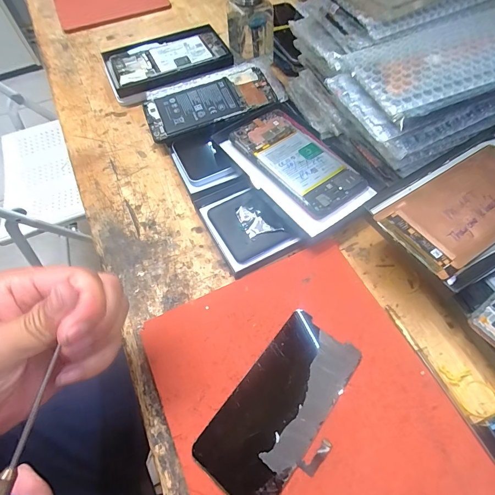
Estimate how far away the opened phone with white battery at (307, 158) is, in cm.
35.4
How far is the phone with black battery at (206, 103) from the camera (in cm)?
41.2
